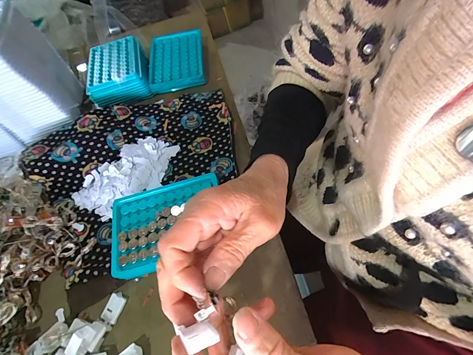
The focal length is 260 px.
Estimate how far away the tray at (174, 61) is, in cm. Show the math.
Edges: (177, 33), (177, 90)
Real size ≈ 10.6 cm
Apparent size = 90 - 33 = 57 px
Distance from the camera = focal length * real size / apparent size = 260 * 10.6 / 57 = 48.4 cm
